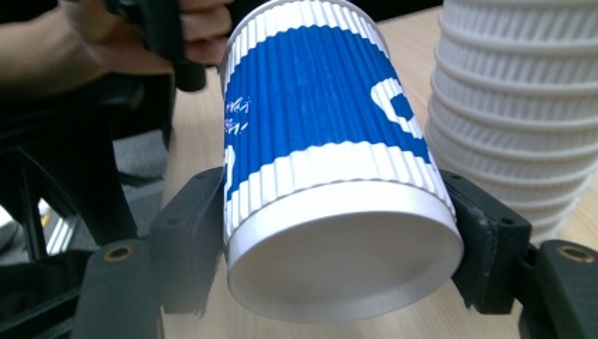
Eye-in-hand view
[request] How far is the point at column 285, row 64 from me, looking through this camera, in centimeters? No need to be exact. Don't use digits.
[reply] Seven centimetres
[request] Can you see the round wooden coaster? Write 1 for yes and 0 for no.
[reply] 0
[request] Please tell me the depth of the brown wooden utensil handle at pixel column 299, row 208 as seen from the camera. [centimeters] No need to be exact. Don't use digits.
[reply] Not in this picture
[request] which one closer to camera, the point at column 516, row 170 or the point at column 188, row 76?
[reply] The point at column 516, row 170
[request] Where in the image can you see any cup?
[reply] column 332, row 175
